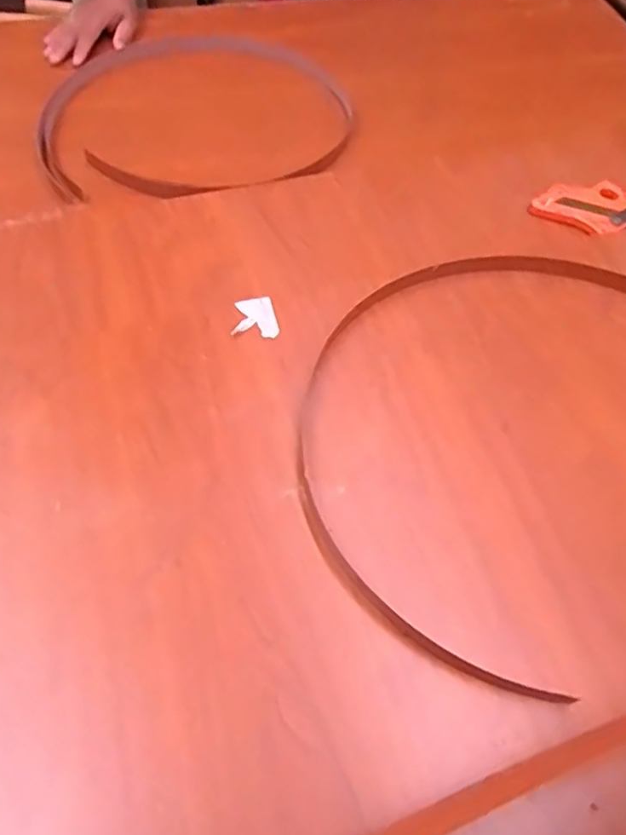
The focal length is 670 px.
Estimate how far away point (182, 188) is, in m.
0.847
